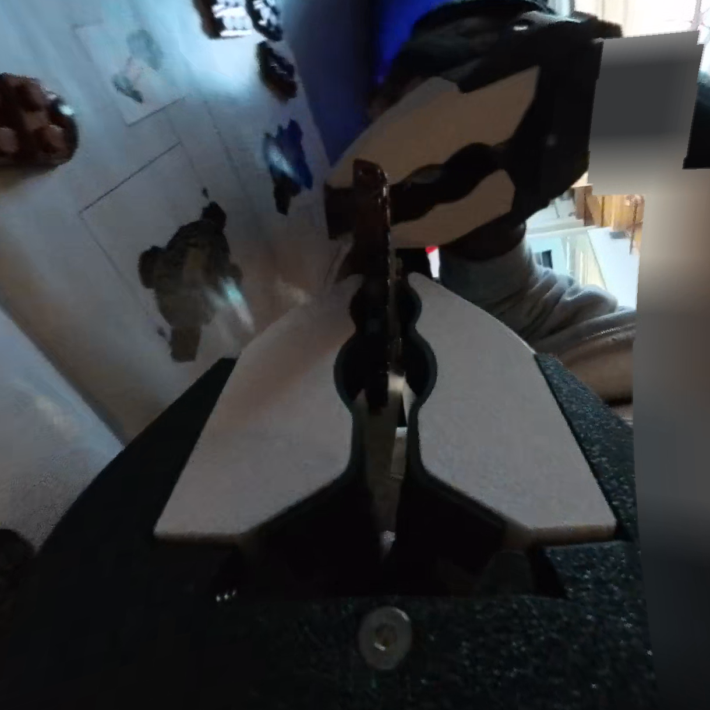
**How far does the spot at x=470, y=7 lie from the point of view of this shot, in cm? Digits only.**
20

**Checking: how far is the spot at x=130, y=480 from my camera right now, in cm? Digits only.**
8

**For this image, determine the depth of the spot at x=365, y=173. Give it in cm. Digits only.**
10

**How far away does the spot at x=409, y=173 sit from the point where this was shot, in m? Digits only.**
0.16

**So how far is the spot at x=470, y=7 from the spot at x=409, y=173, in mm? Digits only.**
109

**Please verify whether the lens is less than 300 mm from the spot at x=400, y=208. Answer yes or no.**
Yes

